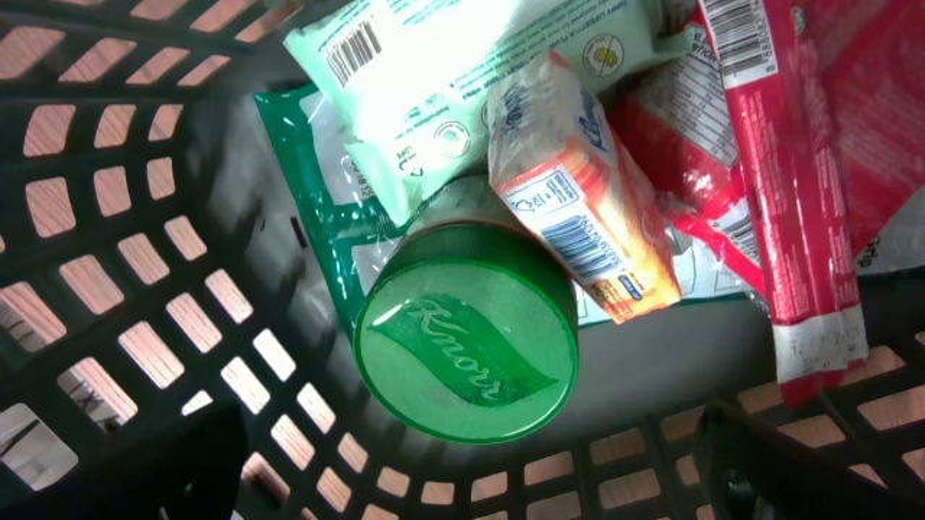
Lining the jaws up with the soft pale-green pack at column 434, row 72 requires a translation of 0.010 m left and 0.059 m up.
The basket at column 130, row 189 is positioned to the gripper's left.
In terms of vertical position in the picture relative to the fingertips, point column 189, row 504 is further down.
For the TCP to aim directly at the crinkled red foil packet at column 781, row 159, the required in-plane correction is 0.099 m right and 0.036 m up.
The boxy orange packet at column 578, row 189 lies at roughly 0.114 m from the camera.
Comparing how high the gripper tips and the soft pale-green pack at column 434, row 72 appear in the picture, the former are lower.
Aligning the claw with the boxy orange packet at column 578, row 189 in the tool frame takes 0.028 m right and 0.037 m up.
